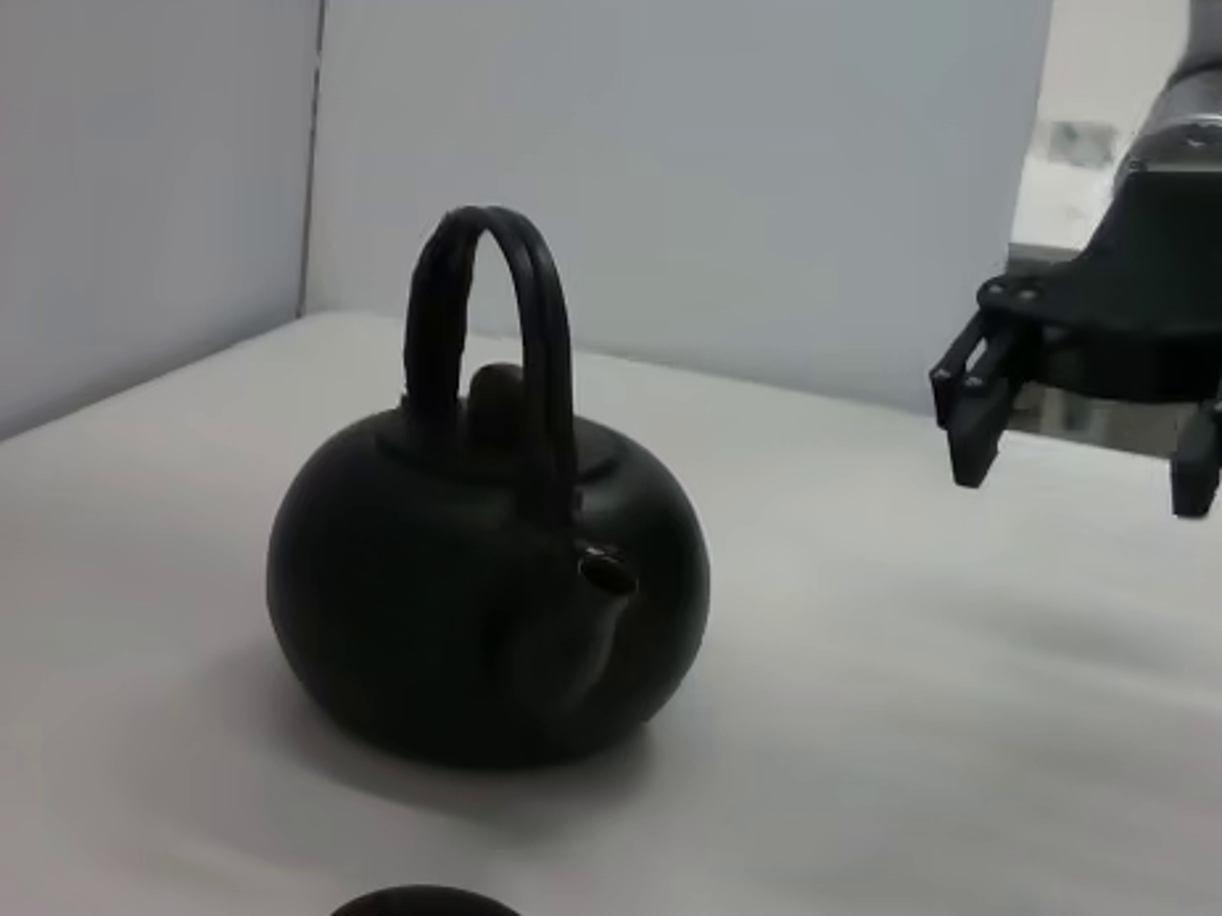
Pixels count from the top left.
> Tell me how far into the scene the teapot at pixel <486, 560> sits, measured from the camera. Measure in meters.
Estimated at 0.44 m.
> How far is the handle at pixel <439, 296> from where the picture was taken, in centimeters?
47 cm, roughly.
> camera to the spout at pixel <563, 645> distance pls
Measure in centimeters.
It's about 43 cm away.
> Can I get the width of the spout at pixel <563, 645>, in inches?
Around 1 in across.
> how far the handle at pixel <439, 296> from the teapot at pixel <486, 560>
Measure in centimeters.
They're about 8 cm apart.
